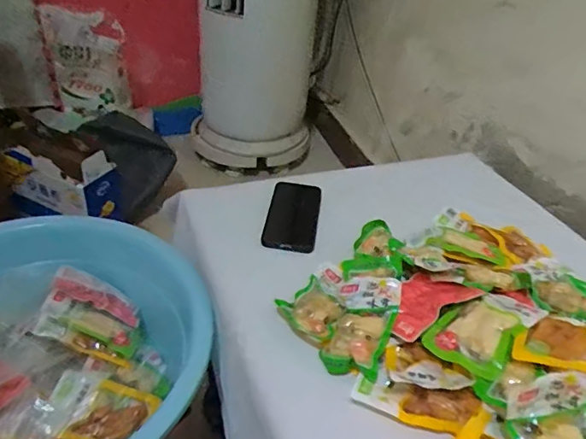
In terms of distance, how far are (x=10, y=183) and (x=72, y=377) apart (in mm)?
714

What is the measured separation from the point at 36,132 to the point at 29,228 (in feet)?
1.747

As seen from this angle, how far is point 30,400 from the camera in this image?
60.3cm

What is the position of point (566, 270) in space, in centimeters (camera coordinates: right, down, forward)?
(37.3, 6.9, 67.1)

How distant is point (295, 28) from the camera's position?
1.548 metres

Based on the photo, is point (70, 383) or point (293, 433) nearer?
point (293, 433)

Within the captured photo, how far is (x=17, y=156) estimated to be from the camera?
1.096 meters

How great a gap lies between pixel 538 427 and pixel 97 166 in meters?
0.924

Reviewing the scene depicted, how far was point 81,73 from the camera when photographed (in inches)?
57.35

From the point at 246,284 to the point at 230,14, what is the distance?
1.039 metres

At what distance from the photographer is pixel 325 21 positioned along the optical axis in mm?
1635

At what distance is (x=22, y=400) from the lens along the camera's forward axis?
23.73 inches

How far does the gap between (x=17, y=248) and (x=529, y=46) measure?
39.96 inches

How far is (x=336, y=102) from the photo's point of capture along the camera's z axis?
6.044 feet

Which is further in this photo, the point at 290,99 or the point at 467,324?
the point at 290,99

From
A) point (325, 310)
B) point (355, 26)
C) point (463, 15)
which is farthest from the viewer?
point (355, 26)

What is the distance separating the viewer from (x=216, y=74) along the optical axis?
5.166ft

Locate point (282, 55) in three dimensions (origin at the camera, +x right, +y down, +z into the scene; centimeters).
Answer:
(-3.4, -52.5, 157.9)

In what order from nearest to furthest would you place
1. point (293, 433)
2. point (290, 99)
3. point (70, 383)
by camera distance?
point (293, 433) → point (70, 383) → point (290, 99)

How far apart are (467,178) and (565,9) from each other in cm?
37.2

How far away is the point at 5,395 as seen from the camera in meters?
0.607

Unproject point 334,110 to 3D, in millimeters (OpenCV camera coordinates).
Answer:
(155, -408, 1845)

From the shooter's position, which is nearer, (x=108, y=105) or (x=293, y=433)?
(x=293, y=433)
